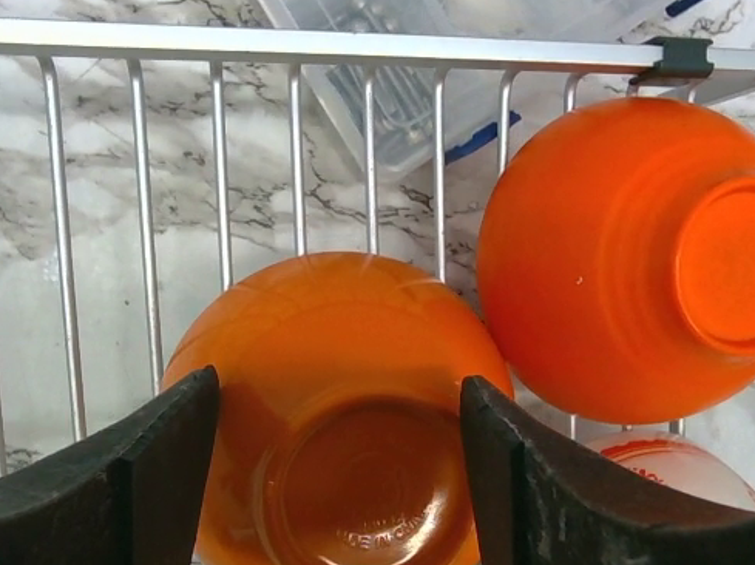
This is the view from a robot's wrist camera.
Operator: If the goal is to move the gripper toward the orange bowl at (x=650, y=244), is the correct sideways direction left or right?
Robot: right
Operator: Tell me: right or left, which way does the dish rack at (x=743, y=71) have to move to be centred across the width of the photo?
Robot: left
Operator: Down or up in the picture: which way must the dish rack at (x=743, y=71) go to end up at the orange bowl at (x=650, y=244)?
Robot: down
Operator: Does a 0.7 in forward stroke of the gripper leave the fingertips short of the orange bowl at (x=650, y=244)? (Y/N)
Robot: Y
